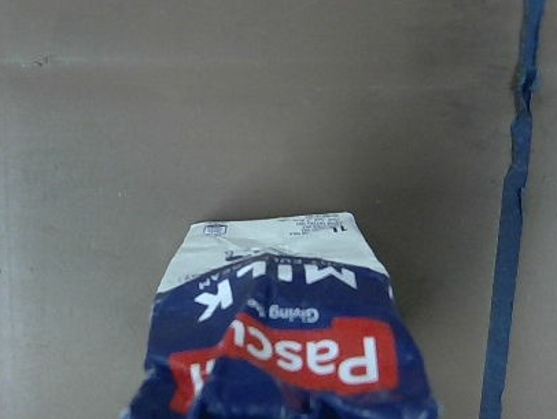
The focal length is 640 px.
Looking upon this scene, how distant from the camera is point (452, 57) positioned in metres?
0.285

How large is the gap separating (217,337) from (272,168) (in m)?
0.152

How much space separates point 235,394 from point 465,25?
217mm

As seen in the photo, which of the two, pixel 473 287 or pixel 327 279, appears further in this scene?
pixel 473 287

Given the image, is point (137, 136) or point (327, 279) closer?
point (327, 279)

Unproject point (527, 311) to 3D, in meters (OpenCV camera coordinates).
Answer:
(0.113, 0.047, 0.303)

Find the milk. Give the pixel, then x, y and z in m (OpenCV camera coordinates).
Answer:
[279,324], at (0.000, 0.026, 0.143)

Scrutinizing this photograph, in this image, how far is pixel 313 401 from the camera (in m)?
0.122

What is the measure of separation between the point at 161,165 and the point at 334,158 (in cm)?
7.8

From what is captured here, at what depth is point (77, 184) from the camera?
290mm

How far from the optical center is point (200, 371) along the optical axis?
134 mm

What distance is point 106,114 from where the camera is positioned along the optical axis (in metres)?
0.285

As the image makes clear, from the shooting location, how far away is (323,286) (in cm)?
15.7

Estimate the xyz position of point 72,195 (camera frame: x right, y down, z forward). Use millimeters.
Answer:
(-96, -7, 290)

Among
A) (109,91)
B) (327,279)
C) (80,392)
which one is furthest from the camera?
(80,392)

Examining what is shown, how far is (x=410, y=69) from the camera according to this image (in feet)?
0.937

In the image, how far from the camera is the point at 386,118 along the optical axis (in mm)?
289

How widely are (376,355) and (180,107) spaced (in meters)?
0.181
